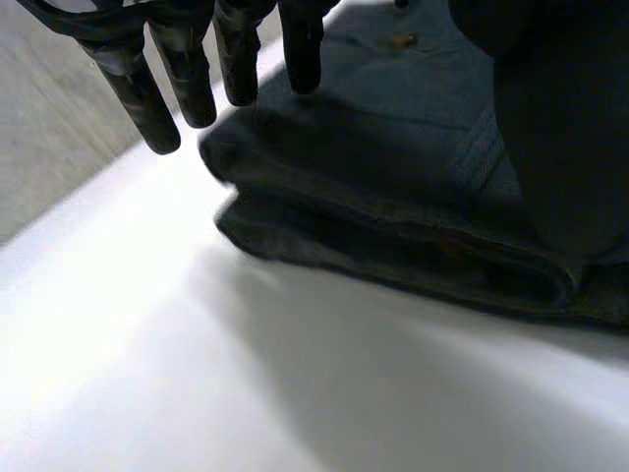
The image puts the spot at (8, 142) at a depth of 48.6 cm.
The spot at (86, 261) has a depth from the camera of 32.8 cm.
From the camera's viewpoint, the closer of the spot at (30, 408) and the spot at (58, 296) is the spot at (30, 408).
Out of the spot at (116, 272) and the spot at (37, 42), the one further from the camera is the spot at (37, 42).
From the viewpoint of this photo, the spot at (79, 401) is 20.6 cm away.
